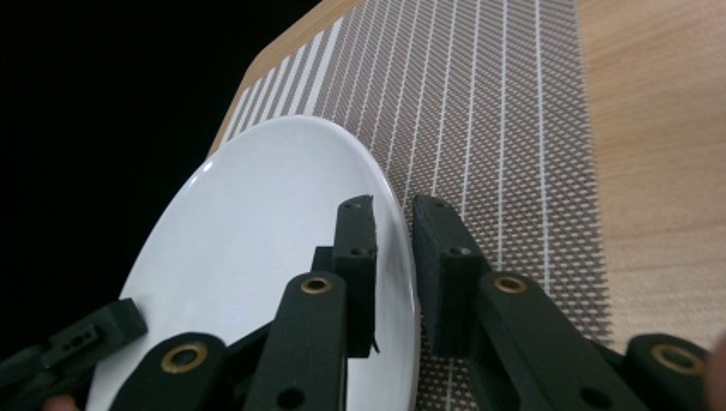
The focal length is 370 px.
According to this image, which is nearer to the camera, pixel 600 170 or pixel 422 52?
pixel 600 170

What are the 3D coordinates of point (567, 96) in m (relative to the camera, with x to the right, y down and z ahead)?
(0.063, -0.033, 0.114)

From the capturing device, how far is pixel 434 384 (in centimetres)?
10.1

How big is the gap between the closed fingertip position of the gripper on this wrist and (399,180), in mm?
43

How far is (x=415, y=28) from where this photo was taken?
0.198m

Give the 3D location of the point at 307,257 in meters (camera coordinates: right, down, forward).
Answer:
(-0.024, 0.023, 0.160)

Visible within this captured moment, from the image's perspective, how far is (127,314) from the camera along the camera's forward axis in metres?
0.202

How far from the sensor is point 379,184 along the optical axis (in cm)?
10.2

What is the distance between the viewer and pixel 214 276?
20.1cm

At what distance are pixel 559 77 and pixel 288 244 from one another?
12.6cm

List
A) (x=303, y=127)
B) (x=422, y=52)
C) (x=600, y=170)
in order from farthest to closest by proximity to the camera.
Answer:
(x=422, y=52) > (x=303, y=127) > (x=600, y=170)

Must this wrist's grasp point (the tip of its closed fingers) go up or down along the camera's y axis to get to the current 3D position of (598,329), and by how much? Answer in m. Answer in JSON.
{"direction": "down", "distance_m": 0.021}

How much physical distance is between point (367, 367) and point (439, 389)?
23 millimetres

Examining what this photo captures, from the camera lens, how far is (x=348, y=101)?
0.698 ft

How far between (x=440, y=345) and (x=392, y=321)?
0.050ft

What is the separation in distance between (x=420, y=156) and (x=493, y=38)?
0.057 metres

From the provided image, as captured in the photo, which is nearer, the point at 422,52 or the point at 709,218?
the point at 709,218

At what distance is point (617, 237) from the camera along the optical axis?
88mm

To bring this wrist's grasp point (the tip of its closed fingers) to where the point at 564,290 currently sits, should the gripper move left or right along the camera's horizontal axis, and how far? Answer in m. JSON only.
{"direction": "right", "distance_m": 0.041}

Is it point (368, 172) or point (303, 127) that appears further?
point (303, 127)

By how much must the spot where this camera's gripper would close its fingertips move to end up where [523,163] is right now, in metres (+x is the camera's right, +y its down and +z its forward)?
(0.041, -0.019, 0.002)

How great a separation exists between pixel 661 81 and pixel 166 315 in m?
0.236

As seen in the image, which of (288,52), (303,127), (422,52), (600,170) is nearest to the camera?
(600,170)

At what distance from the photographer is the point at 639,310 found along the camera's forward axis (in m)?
0.079

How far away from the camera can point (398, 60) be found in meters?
0.194

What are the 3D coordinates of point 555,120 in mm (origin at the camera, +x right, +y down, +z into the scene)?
(59, -26, 113)

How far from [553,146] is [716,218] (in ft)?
0.139
